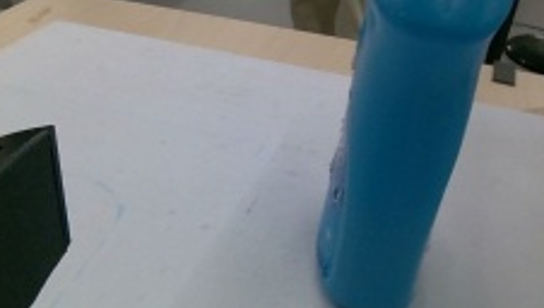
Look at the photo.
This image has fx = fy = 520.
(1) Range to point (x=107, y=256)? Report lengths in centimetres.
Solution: 26.0 centimetres
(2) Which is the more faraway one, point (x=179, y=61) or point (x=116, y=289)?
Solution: Point (x=179, y=61)
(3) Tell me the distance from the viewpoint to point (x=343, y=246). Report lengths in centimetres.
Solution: 22.3 centimetres
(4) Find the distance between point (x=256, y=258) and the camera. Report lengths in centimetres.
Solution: 26.6 centimetres
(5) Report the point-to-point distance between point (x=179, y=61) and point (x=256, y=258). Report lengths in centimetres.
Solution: 22.7 centimetres
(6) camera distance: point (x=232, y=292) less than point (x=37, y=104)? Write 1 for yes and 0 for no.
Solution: 1
